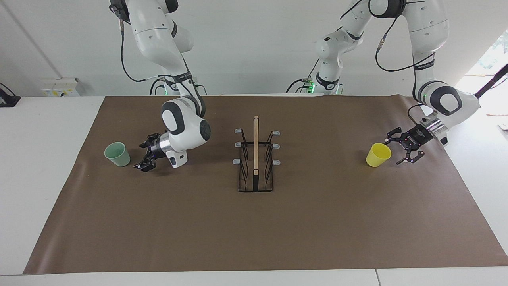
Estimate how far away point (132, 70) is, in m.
1.831
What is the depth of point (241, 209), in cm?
90.3
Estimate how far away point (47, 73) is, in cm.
177.2
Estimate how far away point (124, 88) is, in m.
1.948
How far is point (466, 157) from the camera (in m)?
1.063
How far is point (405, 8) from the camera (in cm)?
79.7
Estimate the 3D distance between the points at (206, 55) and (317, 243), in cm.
145.2
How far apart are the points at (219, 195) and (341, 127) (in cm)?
63.9
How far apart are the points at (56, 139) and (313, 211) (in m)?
1.132
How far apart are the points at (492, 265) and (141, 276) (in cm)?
114.9
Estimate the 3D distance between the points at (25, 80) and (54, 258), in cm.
171.1
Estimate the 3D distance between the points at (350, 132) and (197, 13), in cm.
115.6
